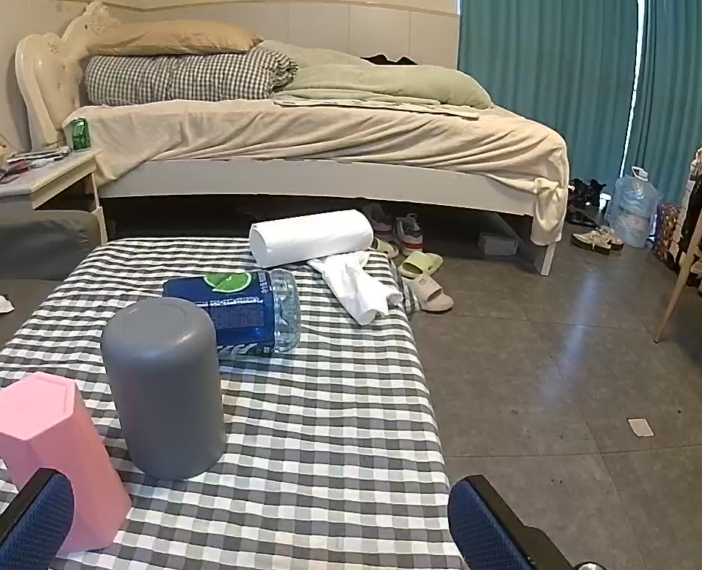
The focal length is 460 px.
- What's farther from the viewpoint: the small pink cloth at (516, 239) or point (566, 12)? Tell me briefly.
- I can't tell, because I don't see any small pink cloth.
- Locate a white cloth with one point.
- (355, 286)
